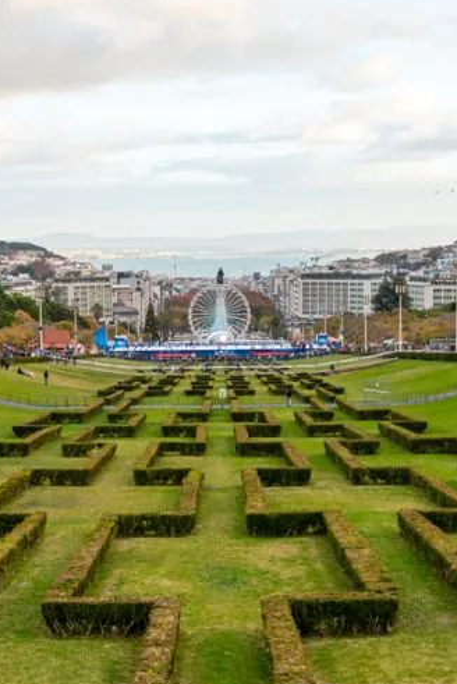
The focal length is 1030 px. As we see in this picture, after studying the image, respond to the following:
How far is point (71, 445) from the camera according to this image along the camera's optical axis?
3129 cm

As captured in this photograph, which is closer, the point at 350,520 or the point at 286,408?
the point at 350,520

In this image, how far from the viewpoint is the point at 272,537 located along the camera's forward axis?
19518 mm

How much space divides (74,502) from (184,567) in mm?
7065

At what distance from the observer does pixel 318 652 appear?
12698 mm

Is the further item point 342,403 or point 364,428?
point 342,403

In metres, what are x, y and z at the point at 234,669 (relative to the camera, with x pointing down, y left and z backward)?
(3.87, -0.08, -11.90)

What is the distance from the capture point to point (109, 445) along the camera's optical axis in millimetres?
31171

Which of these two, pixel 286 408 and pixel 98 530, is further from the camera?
pixel 286 408

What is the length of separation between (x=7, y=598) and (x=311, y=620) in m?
4.82

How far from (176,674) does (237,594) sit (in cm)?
367

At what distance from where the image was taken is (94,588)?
15.7 m

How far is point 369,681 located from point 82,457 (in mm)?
20312

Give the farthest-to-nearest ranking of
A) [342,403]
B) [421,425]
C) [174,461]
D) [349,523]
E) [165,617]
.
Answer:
[342,403] → [421,425] → [174,461] → [349,523] → [165,617]

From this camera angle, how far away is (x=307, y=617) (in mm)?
13417

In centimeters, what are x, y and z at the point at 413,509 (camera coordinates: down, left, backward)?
(327, -359, -1996)

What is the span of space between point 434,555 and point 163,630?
5.86 metres

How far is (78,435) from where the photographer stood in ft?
111

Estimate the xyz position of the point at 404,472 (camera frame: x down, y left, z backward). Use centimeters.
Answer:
(331, -442, -2583)

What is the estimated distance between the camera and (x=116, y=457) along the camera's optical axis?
31.1 m

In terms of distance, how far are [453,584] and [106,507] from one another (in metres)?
9.49

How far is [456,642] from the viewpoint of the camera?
42.6ft

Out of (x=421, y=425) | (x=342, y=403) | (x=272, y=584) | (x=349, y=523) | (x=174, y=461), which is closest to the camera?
(x=272, y=584)
